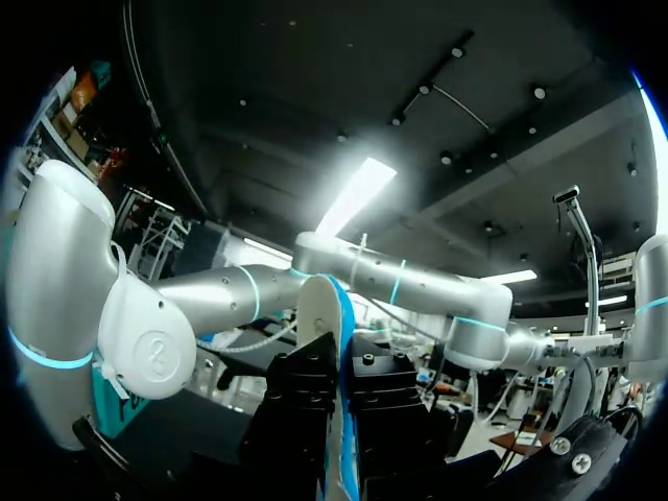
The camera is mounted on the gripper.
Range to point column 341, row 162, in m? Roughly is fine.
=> 2.45 m
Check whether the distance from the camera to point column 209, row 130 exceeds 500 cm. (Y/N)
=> N
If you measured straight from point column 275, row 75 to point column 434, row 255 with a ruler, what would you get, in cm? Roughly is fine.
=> 366 cm
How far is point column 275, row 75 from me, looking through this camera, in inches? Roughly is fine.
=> 59 in
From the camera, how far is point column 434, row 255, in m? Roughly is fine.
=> 3.76 m
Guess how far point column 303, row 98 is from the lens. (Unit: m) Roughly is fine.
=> 1.73 m
